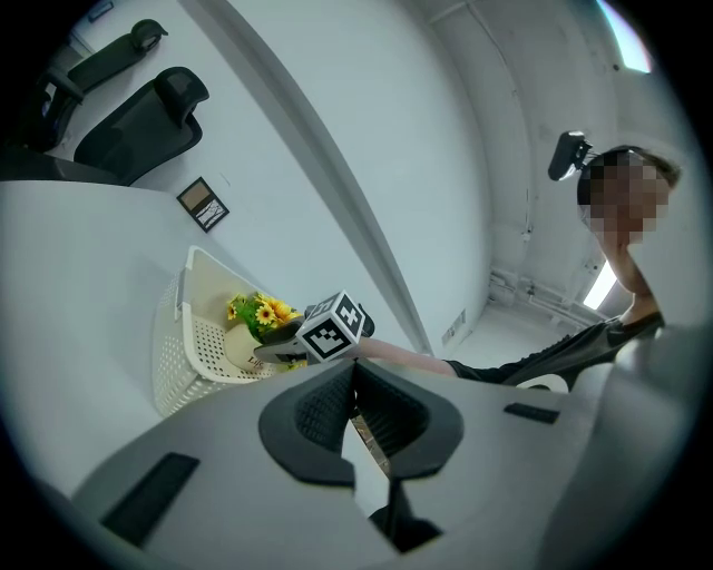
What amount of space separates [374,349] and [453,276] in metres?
1.509

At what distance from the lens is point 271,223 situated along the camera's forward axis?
2.436ft

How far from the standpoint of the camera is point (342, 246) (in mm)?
968

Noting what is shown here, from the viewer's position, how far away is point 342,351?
0.742ft

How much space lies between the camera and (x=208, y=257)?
25.1 centimetres

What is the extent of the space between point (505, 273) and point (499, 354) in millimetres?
1176

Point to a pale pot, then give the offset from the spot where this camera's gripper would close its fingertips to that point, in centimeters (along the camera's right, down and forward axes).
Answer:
[240, 349], offset (-22.4, 7.6, 15.9)

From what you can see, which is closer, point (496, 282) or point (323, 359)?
point (323, 359)

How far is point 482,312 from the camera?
2.412 metres

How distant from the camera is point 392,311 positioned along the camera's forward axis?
1391mm

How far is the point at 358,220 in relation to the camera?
0.946 metres

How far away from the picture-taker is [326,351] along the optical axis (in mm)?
226

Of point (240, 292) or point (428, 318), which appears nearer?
point (240, 292)

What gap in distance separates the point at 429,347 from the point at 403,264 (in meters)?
1.328

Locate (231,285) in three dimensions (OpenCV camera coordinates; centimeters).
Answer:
(-26.3, 1.0, 31.2)

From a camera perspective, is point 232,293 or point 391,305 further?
point 391,305

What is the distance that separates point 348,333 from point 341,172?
2.626ft

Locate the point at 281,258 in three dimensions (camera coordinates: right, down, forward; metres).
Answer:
(-0.379, -0.115, 0.828)
